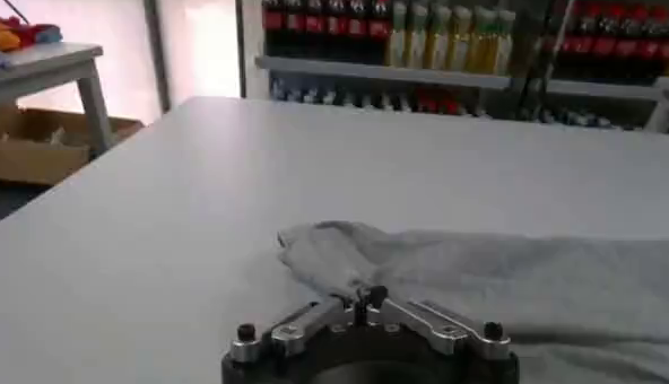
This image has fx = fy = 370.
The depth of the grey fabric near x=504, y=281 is 0.26 meters.
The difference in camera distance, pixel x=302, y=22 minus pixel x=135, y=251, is 0.99 meters.
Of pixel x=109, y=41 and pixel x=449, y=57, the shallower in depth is pixel x=449, y=57.
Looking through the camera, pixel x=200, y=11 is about 1.84 meters away.
